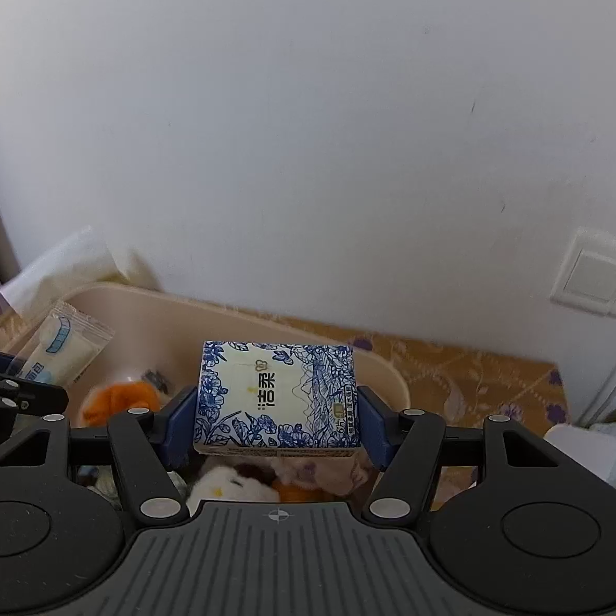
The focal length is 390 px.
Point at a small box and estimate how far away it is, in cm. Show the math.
Location: (264, 398)
Edges: (276, 455), (280, 344)
Apparent span = sqrt((280 - 276)^2 + (455 - 344)^2) = 111 px
Actual span: about 3.7 cm
Distance = focal length * actual span / apparent span = 390 * 3.7 / 111 = 13.0 cm
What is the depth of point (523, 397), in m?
0.329
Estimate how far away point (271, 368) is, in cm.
12.6
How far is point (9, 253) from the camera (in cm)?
54.8
